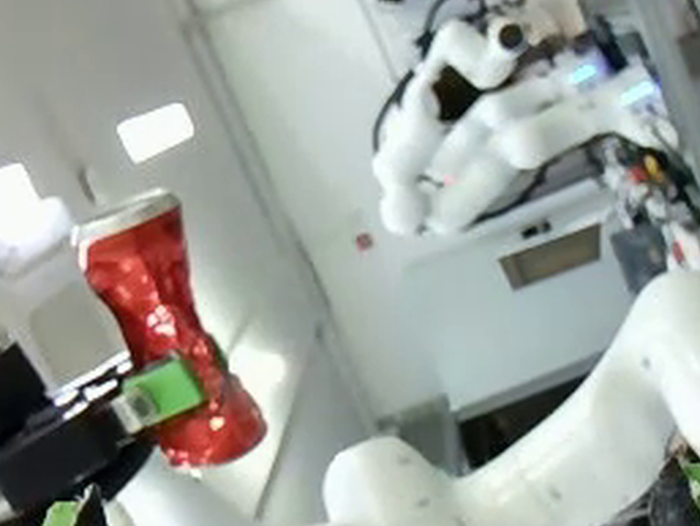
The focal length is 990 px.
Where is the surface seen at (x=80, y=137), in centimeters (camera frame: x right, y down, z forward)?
(-110.8, -51.2, 398.0)

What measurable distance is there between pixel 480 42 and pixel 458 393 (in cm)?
373.2

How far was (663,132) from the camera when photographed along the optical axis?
226.9 cm

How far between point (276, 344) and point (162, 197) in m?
4.836

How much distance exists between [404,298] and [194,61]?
197.2 centimetres

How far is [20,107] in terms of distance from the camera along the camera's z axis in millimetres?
3581

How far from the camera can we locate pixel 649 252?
2.745m

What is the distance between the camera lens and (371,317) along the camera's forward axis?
6410 mm

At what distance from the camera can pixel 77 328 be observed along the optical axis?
3.114 meters

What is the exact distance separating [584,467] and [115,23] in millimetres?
4588

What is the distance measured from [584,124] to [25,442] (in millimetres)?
2168

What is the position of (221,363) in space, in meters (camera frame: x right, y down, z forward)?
(-0.059, 0.047, 0.459)

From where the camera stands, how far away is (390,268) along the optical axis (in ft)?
20.848

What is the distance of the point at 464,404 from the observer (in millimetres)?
5874

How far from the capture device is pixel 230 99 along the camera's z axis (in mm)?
6108

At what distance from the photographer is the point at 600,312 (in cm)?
567.4

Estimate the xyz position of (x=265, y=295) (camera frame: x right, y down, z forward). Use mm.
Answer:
(-455, 177, 5369)
